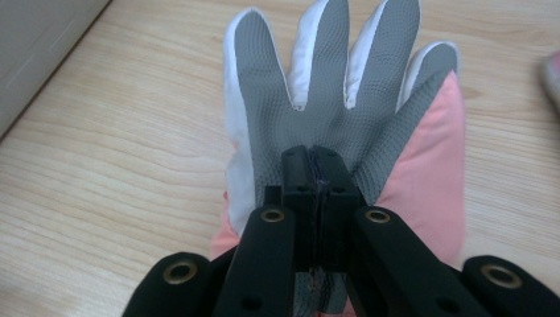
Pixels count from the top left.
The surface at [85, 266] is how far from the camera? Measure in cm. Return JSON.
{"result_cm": 15.5}
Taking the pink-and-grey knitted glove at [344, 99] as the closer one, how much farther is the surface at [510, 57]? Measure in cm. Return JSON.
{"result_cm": 3.3}
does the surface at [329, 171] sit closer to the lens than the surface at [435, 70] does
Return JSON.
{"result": true}
